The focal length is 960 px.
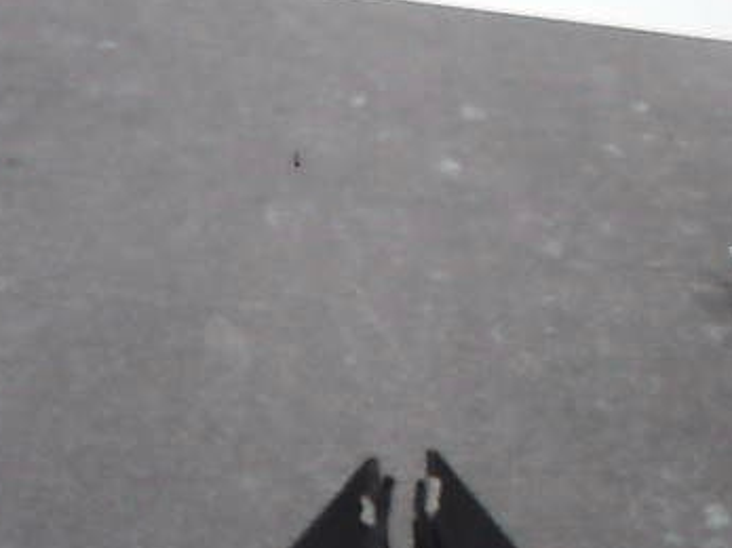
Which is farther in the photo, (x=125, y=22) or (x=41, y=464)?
(x=125, y=22)

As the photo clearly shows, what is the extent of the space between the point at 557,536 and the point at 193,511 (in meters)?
0.11

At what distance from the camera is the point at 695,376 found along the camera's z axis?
359 millimetres

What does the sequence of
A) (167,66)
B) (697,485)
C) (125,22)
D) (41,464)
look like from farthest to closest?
(125,22) > (167,66) > (697,485) > (41,464)

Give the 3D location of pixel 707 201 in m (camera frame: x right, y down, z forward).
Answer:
(0.176, -0.038, 0.488)

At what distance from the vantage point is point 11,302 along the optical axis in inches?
13.64

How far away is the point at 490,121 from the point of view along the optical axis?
540 millimetres

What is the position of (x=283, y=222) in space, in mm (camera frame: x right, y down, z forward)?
(-36, -23, 417)

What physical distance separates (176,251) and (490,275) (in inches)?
5.11

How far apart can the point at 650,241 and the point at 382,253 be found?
133mm

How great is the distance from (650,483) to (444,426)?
0.07m

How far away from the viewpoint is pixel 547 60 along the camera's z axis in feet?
2.12

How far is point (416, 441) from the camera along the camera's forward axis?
1.019 feet

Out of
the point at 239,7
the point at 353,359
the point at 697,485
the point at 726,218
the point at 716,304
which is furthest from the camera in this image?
the point at 239,7

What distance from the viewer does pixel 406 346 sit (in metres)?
0.35

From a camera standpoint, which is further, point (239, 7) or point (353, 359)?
point (239, 7)

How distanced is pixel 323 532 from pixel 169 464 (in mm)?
197

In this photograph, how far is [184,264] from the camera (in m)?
0.38

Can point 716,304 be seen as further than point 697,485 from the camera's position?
Yes

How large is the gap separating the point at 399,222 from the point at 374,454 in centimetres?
14.9

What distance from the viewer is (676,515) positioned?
0.30 metres

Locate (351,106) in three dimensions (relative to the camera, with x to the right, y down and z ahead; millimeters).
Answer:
(-8, -93, 532)

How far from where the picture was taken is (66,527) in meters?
0.27
